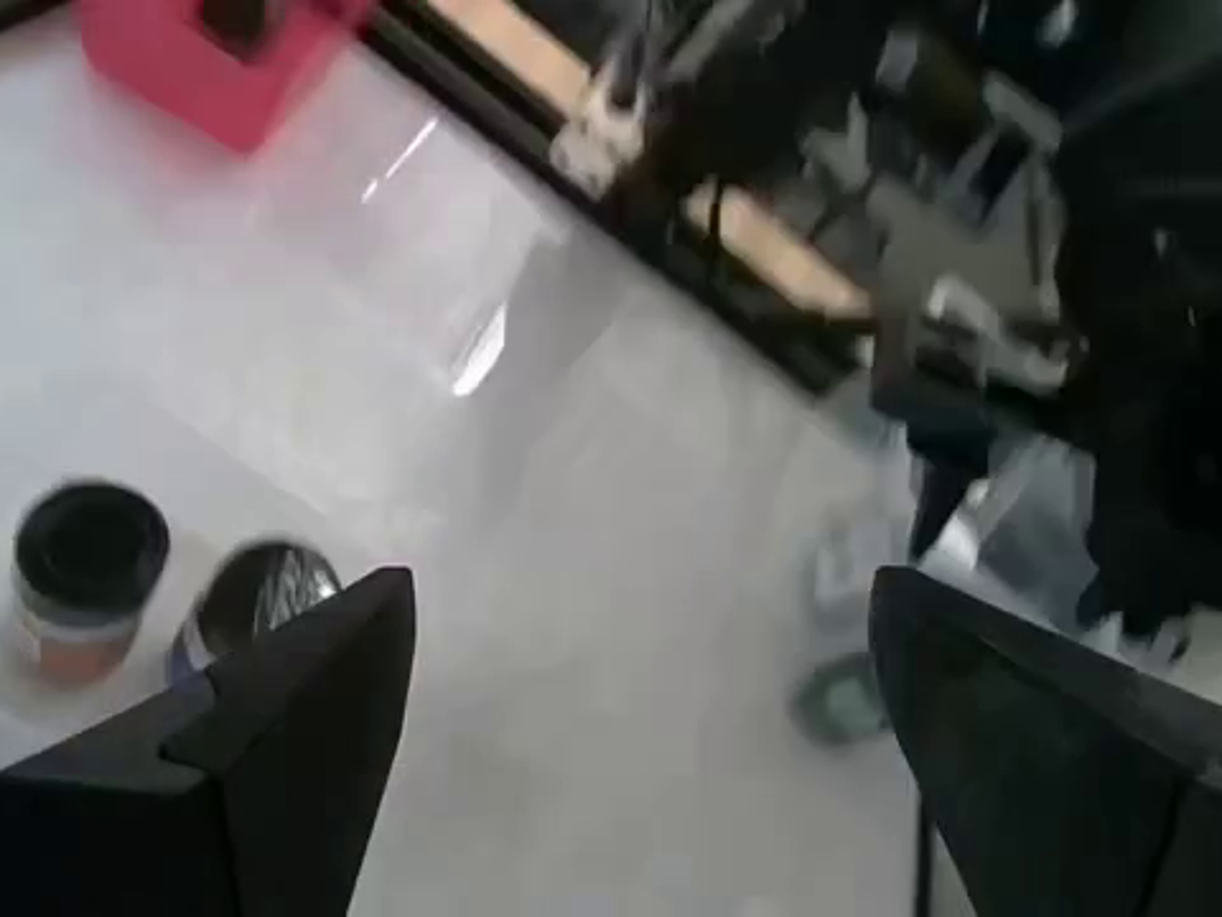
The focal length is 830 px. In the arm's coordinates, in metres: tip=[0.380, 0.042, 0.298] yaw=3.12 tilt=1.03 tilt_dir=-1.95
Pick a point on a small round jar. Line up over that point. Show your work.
Small round jar: at (92, 536)
Going straight down, the gripper lands at: (221, 875)
Offset right in the image ≈ -0.078 m
Offset up in the image ≈ 0.082 m
Image right, in the arm's axes = (cos(yaw), sin(yaw)) = (cos(3.12), sin(3.12)) = (-1.000, 0.022)
Image up, in the arm's axes = (-sin(yaw), cos(yaw)) = (-0.022, -1.000)
Move = offset right · image right + offset up · image up = -0.078 · (-1.000, 0.022) + 0.082 · (-0.022, -1.000) = (0.076, -0.084) m
Target = tip + move = (0.380, 0.042) + (0.076, -0.084) = (0.456, -0.042) m
Distance to move = √(0.076² + (-0.084)²) = 0.113 m
Lined up before the move (within 0.02 m)? 0.113 ≥ 0.02, so no
